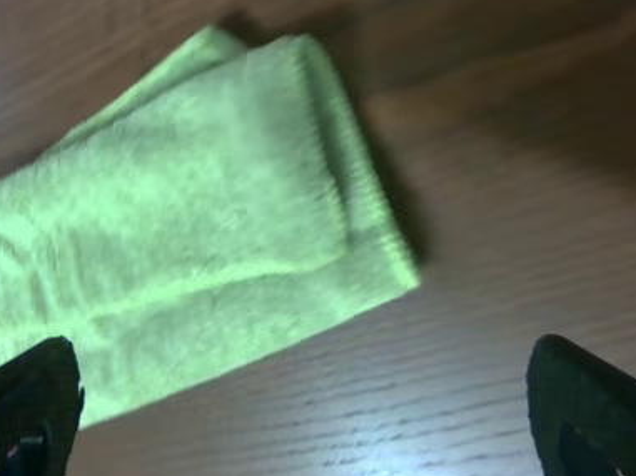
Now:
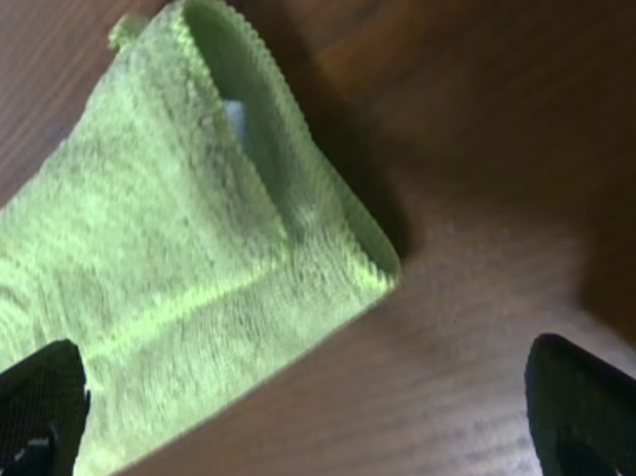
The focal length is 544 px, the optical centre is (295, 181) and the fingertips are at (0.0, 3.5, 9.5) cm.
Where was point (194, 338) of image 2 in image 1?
[227, 308]
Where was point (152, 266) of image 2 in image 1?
[195, 243]
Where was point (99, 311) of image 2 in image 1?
[121, 275]
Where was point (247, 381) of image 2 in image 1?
[275, 347]
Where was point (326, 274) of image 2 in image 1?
[375, 272]
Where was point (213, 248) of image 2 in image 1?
[268, 238]
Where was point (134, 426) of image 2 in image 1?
[147, 378]
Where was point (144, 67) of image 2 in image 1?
[258, 87]
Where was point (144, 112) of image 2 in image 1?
[249, 122]
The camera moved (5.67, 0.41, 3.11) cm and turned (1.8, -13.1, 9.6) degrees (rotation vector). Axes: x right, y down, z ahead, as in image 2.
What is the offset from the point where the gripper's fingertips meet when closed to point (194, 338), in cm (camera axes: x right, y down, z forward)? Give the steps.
In image 1: (227, 308)
Lens distortion: small
Corrected for the turn = (227, 308) rotated by (-1.8, 13.1, -9.6) degrees = (375, 326)
Shift in x = 375 − 194 = 181 px
Pixels from centre = 375 − 295 = 80 px
Depth = (focal length × move right − pixels from centre × move ahead) / shift = (544 × 5.67 − 80 × 3.11) / 181 = (3084.48 − 248.8) / 181 = 2835.68 / 181 = 15.7 cm
Right of the camera = (x − centre x) × depth / focal length = (194 − 295) × 15.7 / 544 = -2.9 cm
Down from the camera = (y − centre y) × depth / focal length = (338 − 181) × 15.7 / 544 = 4.5 cm
From the fingertips = (right, down, depth) − fingertips = (-2.9, 4.5, 15.7) − (0.0, 3.5, 9.5) = (-2.9, 1.0, 6.2) cm
If I closed now, would that point be between the fingertips? no
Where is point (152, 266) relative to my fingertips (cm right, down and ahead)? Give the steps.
In image 1: (195, 243)
Lens distortion: small
Corrected for the turn = (195, 243) rotated by (-1.8, 13.1, -9.6) degrees = (333, 265)
Shift in x = 333 − 152 = 181 px
Pixels from centre = 333 − 295 = 38 px
Depth = (focal length × move right − pixels from centre × move ahead) / shift = (544 × 5.67 − 38 × 3.11) / 181 = (3084.48 − 118.18) / 181 = 2966.3 / 181 = 16.4 cm
Right of the camera = (x − centre x) × depth / focal length = (152 − 295) × 16.4 / 544 = -4.3 cm
Down from the camera = (y − centre y) × depth / focal length = (266 − 181) × 16.4 / 544 = 2.6 cm
From the fingertips = (right, down, depth) − fingertips = (-4.3, 2.6, 16.4) − (0.0, 3.5, 9.5) = (-4.3, -0.9, 6.9) cm
If I closed now, would that point be between the fingertips? no
